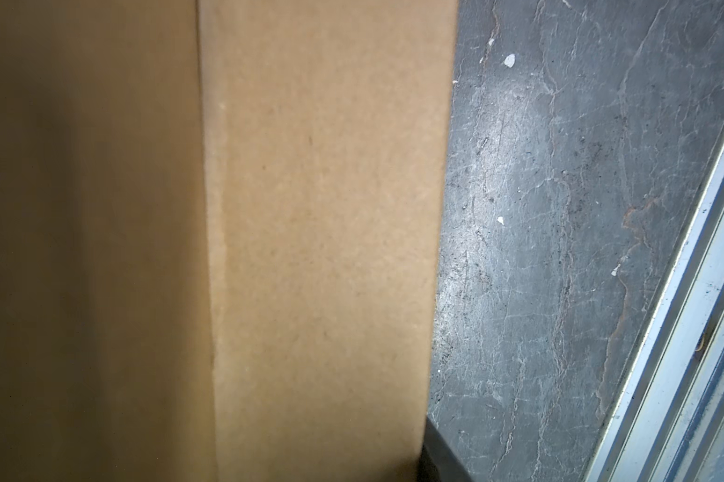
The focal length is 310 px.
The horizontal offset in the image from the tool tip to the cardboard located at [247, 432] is 1.4 centimeters to the left.
